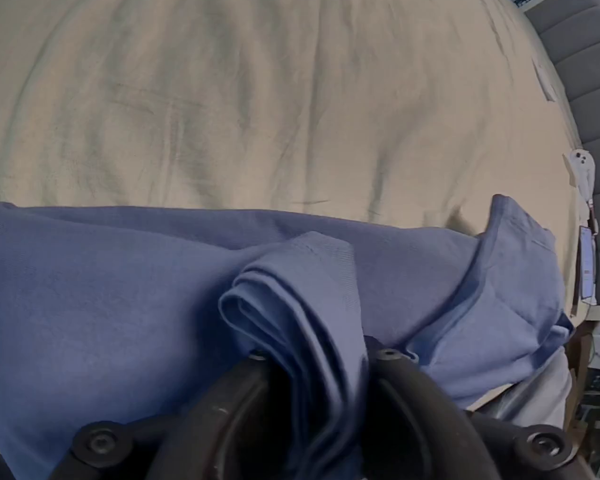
The distance between the lens and point (102, 210) is 0.098 meters.
Of point (490, 69) and point (170, 211), the one sitting further away is point (490, 69).
The estimated depth of point (248, 136) from the camera is 0.122 meters.
